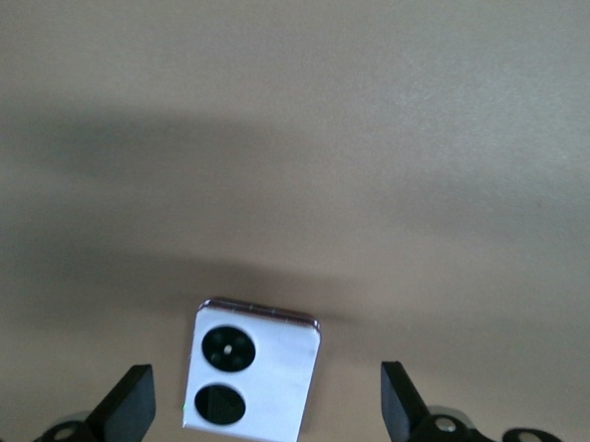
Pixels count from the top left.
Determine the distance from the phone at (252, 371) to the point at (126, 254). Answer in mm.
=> 100 millimetres or so.
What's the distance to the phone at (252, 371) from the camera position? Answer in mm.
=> 217 millimetres.
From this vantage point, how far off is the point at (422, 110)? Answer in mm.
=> Roughly 198 millimetres.
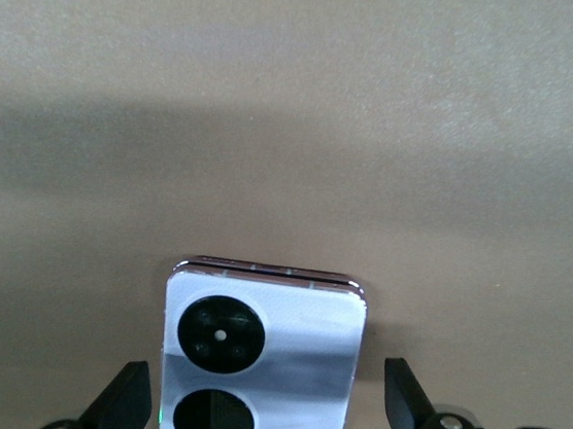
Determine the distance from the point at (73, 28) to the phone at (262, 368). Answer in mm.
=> 137 millimetres or so.
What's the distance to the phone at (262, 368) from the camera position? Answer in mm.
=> 146 millimetres.
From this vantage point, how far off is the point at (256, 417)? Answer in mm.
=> Roughly 151 millimetres.
